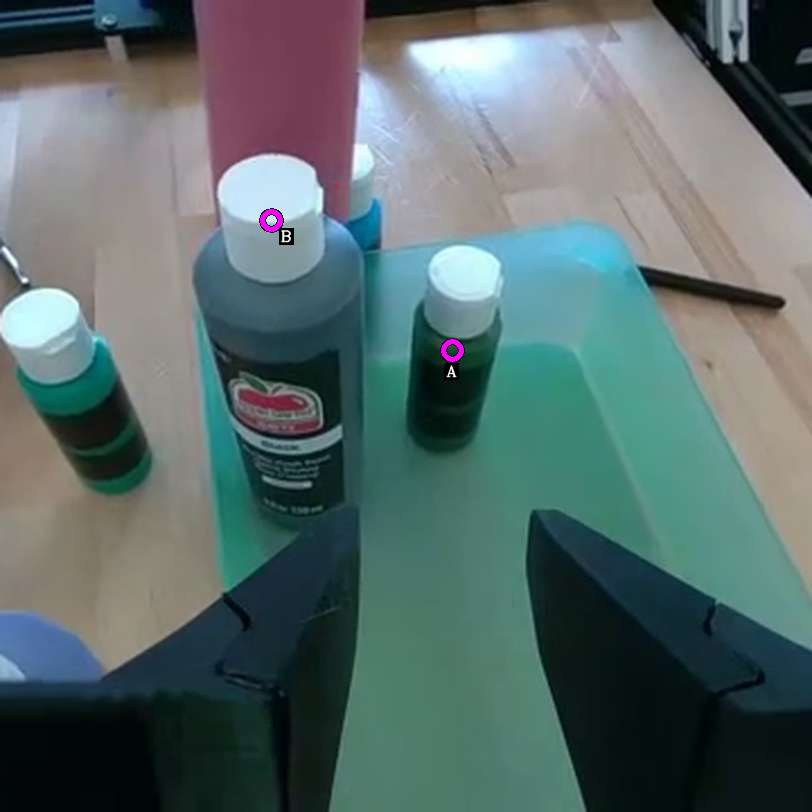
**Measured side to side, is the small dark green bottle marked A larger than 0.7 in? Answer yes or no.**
yes

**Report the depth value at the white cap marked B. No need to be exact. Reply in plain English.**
Depth: 7 in.

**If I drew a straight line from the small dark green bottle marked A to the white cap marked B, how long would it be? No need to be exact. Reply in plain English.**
Just about 4 in.

